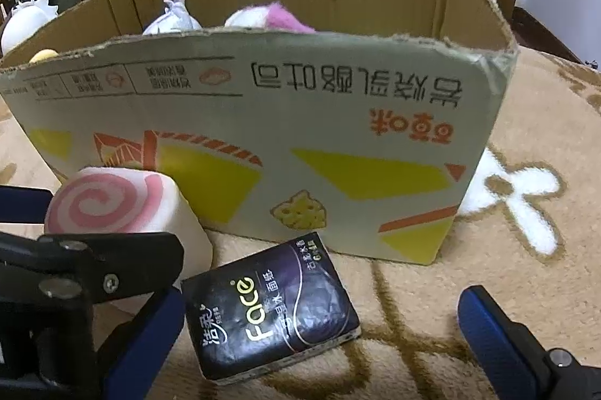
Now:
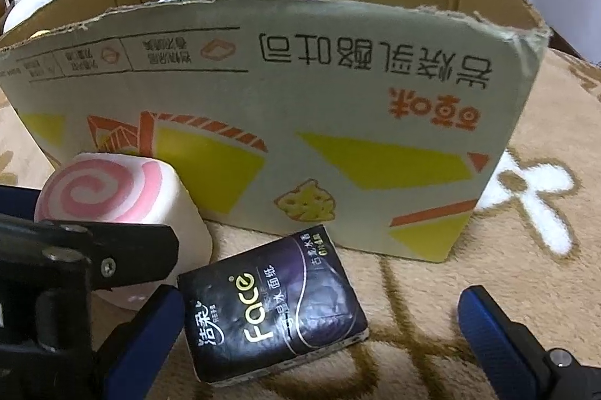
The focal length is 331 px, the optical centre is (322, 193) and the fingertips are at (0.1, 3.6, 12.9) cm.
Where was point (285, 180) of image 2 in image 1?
[280, 192]
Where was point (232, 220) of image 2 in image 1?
[231, 229]
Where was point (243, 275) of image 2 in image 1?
[243, 279]
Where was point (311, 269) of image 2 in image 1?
[307, 273]
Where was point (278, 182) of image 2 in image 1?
[273, 194]
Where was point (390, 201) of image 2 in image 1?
[377, 209]
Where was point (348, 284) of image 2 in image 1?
[341, 286]
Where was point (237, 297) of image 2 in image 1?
[239, 299]
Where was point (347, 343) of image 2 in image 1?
[341, 341]
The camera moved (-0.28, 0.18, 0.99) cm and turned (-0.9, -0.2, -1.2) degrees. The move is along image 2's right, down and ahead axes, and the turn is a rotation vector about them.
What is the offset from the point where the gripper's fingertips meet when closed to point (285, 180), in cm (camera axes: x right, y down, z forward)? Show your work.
Same point in image 1: (280, 192)
Lens distortion: small
With the camera's turn undone = (280, 192) rotated by (0.9, 0.2, 1.2) degrees = (281, 186)
Parallax in y = 186 - 180 = 6 px, too small to triangulate
Depth by eye ≈ 11.6 cm
Right of the camera = (x - centre x) * depth / focal length = (285 - 322) * 11.6 / 331 = -1.3 cm
Down from the camera = (y - centre y) * depth / focal length = (180 - 193) * 11.6 / 331 = -0.5 cm
From the fingertips = (right, down, depth) - fingertips = (-1.3, -0.5, 11.6) - (0.1, 3.6, 12.9) = (-1.4, -4.1, -1.3) cm
Between the fingers? no
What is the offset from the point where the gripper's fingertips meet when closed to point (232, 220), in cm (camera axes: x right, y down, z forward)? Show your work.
Same point in image 1: (231, 229)
Lens distortion: small
With the camera's turn undone = (231, 229) rotated by (0.9, 0.2, 1.2) degrees = (232, 222)
Parallax in y = 222 - 220 = 2 px, too small to triangulate
Depth by eye ≈ 14.8 cm
Right of the camera = (x - centre x) * depth / focal length = (232 - 322) * 14.8 / 331 = -4.0 cm
Down from the camera = (y - centre y) * depth / focal length = (220 - 193) * 14.8 / 331 = 1.2 cm
From the fingertips = (right, down, depth) - fingertips = (-4.0, 1.2, 14.8) - (0.1, 3.6, 12.9) = (-4.1, -2.4, 1.9) cm
Between the fingers? no
